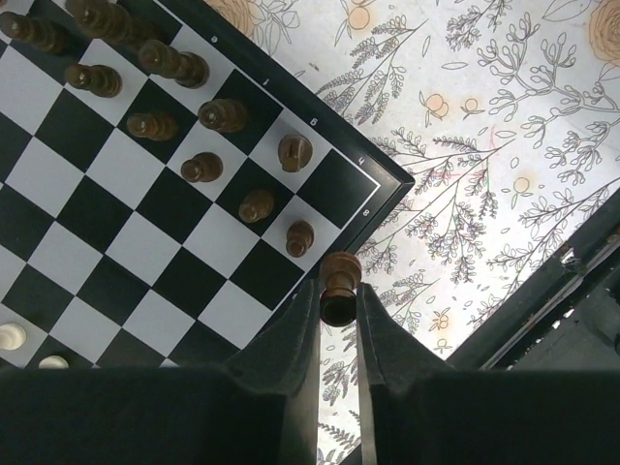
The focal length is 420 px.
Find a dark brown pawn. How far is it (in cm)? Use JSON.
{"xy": [221, 113], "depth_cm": 17.9}
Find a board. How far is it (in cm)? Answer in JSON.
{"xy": [105, 252], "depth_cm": 23.2}
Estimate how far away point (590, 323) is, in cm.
26.0
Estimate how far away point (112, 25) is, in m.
0.166
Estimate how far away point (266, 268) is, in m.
0.235
